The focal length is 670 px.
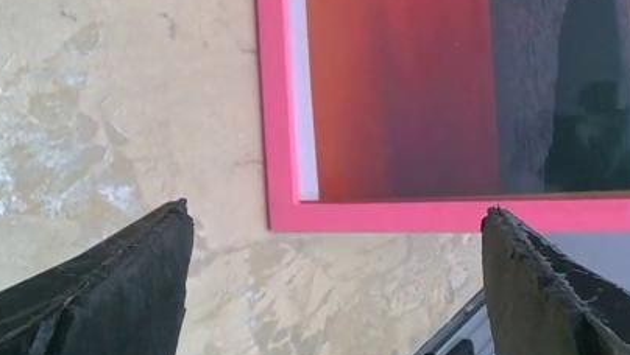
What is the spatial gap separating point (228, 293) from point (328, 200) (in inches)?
3.66

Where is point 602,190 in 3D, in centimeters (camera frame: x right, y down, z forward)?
(18.0, 0.9, 40.7)

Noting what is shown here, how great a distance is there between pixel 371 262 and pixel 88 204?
29.3 centimetres

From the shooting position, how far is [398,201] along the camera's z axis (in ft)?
1.496

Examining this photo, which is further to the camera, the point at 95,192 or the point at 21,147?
the point at 95,192

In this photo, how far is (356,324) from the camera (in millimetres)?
586

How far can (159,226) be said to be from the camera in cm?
12.9

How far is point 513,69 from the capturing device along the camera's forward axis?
42.1 cm

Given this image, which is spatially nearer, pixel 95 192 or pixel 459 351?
pixel 95 192

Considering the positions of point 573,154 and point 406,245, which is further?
point 406,245

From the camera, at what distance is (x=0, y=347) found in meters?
0.077

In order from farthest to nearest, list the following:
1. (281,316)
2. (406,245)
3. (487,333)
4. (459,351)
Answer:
1. (487,333)
2. (459,351)
3. (406,245)
4. (281,316)

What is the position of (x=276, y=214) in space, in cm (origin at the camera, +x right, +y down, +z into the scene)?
(-2.6, 2.5, 49.1)

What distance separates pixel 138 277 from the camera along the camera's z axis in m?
0.115

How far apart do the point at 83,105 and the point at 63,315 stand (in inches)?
12.07

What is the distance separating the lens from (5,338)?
0.266ft

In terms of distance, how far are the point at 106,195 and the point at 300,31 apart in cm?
17.5

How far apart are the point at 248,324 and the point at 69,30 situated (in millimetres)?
232

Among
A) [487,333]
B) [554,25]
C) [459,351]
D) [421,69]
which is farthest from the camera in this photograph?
[487,333]

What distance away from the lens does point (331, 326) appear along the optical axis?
0.559 m

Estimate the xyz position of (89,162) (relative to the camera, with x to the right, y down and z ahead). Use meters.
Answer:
(-0.123, -0.009, 0.381)

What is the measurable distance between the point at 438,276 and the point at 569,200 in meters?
0.313

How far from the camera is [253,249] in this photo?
1.593 ft
